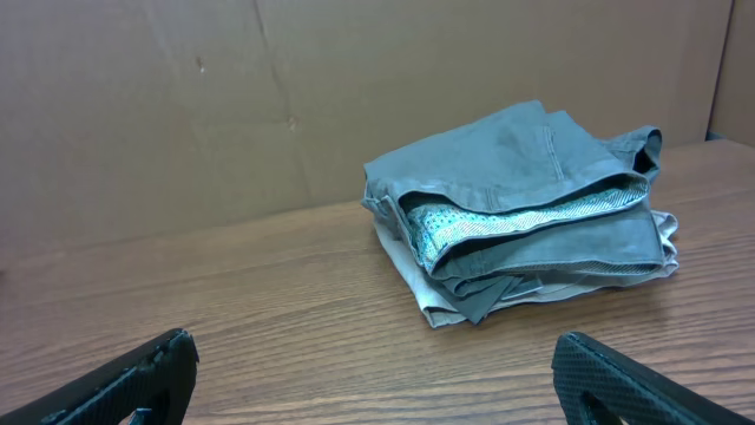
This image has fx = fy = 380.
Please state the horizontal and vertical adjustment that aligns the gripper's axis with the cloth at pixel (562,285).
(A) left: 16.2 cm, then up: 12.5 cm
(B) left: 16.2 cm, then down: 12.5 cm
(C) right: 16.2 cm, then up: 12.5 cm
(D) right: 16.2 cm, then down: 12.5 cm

(D)

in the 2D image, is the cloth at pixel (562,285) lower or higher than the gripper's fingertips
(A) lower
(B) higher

(B)

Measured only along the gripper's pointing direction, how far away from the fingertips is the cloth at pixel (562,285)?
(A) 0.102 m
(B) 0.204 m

(B)

